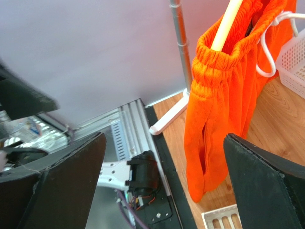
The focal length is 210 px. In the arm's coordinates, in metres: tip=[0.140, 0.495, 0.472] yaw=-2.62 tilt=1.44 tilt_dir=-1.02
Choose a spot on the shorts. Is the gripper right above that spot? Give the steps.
Shorts: at (215, 105)
Going straight down, the gripper lands at: (208, 211)
Gap right in the image ≈ 0.043 m
Gap up in the image ≈ 0.059 m
Image right, in the arm's axes = (cos(yaw), sin(yaw)) = (cos(-2.62), sin(-2.62)) = (-0.867, -0.498)
Image up, in the arm's axes = (-sin(yaw), cos(yaw)) = (0.498, -0.867)
Move = gap right * image right + gap up * image up = 0.043 * (-0.867, -0.498) + 0.059 * (0.498, -0.867) = (-0.008, -0.073) m
Goal = tip + move = (0.140, 0.495) + (-0.008, -0.073) = (0.132, 0.422) m
Length of the move = sqrt((-0.008)^2 + (-0.073)^2) = 0.073 m
Lined up (within 0.02 m)? 0.073 >= 0.02, so no
